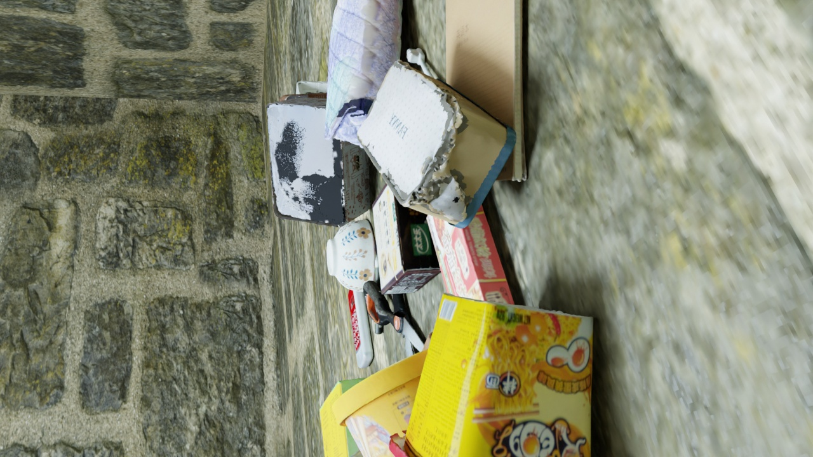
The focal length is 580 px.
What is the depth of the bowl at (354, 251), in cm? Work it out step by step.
Edge pixels: (354, 220), (354, 291)
Actual span across the view ~ 11.0 cm
Apparent span = 291 - 220 = 71 px
Depth = focal length * actual span / apparent span = 580 * 11.0 / 71 = 89.9 cm
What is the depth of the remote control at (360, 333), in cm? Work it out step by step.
Edge pixels: (355, 291), (366, 367)
Actual span across the view ~ 12.4 cm
Apparent span = sqrt((366 - 355)**2 + (367 - 291)**2) = 77 px
Depth = focal length * actual span / apparent span = 580 * 12.4 / 77 = 93.4 cm
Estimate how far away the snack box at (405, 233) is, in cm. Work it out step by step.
Edge pixels: (385, 186), (398, 294)
Actual span across the view ~ 11.9 cm
Apparent span = sqrt((398 - 385)**2 + (294 - 186)**2) = 109 px
Depth = focal length * actual span / apparent span = 580 * 11.9 / 109 = 63.3 cm
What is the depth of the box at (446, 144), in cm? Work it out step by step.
Edge pixels: (368, 112), (494, 182)
Actual span across the view ~ 11.9 cm
Apparent span = sqrt((494 - 368)**2 + (182 - 112)**2) = 144 px
Depth = focal length * actual span / apparent span = 580 * 11.9 / 144 = 47.9 cm
